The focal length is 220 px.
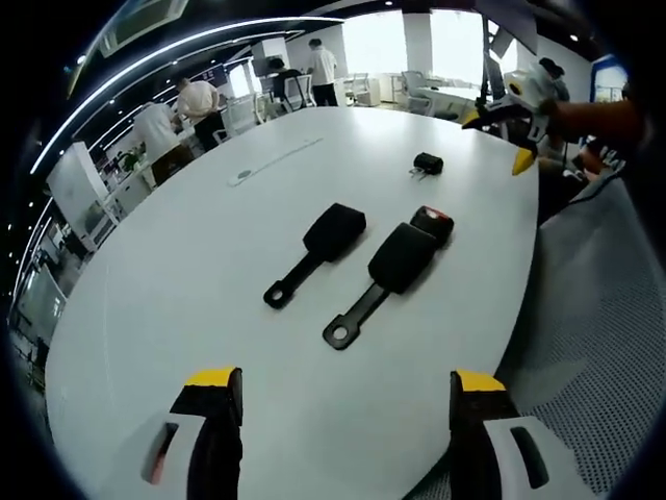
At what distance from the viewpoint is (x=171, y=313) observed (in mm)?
240

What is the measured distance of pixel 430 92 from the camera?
1624 millimetres

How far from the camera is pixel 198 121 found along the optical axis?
1.50 metres

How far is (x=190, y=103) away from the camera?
52.69 inches

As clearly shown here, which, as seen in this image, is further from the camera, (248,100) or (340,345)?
(248,100)

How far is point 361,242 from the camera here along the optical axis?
274mm

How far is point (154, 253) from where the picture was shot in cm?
33.5

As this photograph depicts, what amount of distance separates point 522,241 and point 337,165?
0.36 meters

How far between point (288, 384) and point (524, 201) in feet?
1.54

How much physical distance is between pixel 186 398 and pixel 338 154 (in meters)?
0.49

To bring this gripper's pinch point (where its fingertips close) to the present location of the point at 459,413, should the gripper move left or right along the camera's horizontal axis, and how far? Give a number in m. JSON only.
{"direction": "right", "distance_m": 0.040}

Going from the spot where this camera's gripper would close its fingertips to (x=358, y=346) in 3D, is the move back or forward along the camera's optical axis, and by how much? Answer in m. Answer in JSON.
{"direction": "forward", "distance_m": 0.079}

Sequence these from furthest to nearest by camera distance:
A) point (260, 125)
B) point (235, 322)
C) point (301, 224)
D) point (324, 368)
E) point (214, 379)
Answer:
point (260, 125) → point (301, 224) → point (235, 322) → point (324, 368) → point (214, 379)

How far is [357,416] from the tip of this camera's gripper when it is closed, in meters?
0.08

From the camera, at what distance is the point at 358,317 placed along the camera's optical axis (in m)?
0.21

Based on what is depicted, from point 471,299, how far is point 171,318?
1.256 ft

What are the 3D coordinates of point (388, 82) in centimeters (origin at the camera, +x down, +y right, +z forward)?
(-344.9, 88.8, 305.0)

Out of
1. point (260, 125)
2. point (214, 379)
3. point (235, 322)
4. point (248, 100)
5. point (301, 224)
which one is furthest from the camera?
point (248, 100)

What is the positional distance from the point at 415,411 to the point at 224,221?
0.39 m

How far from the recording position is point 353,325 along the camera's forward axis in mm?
204

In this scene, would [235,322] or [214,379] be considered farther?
[235,322]

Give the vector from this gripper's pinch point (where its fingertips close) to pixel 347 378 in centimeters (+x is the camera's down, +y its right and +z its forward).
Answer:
(4.2, 0.1, 6.1)

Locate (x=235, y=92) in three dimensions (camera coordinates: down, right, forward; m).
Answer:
(-2.784, -1.711, 2.423)

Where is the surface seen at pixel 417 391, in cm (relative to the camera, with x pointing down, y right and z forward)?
(10.9, 6.6, 16.1)

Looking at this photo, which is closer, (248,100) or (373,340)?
(373,340)

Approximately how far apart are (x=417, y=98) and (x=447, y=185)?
92.31 inches

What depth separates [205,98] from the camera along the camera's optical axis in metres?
1.37
